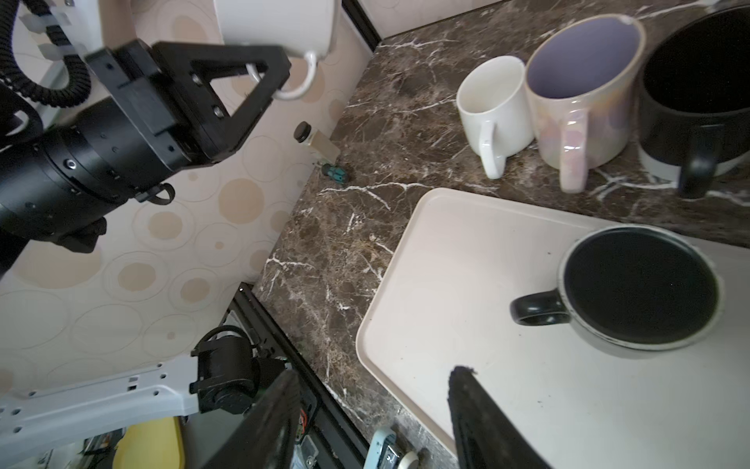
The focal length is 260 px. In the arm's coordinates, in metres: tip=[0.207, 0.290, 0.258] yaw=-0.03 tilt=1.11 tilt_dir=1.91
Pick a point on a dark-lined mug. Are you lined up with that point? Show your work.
Dark-lined mug: pixel (637, 288)
Where the gripper would land if lowered vertically: (513, 386)
Gap right in the picture ≈ 0.107 m
Gap up in the picture ≈ 0.050 m
Picture right, in the arm's axes = (cos(yaw), sin(yaw)) = (cos(-0.03), sin(-0.03)) = (1.000, -0.030)
Picture up, in the arm's axes = (-sin(yaw), cos(yaw)) = (0.030, 1.000)
Move = gap right × picture right + gap up × picture up = 0.107 × (1.000, -0.030) + 0.050 × (0.030, 1.000) = (0.108, 0.047) m
Goal = tip + move = (0.207, 0.290) + (0.108, 0.047) = (0.315, 0.337) m
Distance to move = √(0.108² + 0.047²) = 0.118 m
Lined up (within 0.02 m)? 0.118 ≥ 0.02, so no
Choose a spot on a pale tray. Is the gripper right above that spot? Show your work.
Pale tray: pixel (487, 251)
Where the gripper would land if lowered vertically: (513, 386)
Gap right in the picture ≈ 0.005 m (measured parallel to the ground, though from here the point appears left of the landing spot)
Gap up in the picture ≈ 0.141 m
Picture right, in the arm's axes = (cos(yaw), sin(yaw)) = (cos(-0.03), sin(-0.03)) = (1.000, -0.030)
Picture up, in the arm's axes = (-sin(yaw), cos(yaw)) = (0.030, 1.000)
Move = gap right × picture right + gap up × picture up = 0.005 × (1.000, -0.030) + 0.141 × (0.030, 1.000) = (0.009, 0.141) m
Goal = tip + move = (0.207, 0.290) + (0.009, 0.141) = (0.216, 0.431) m
Distance to move = √(0.009² + 0.141²) = 0.141 m
Lined up (within 0.02 m)? 0.141 ≥ 0.02, so no
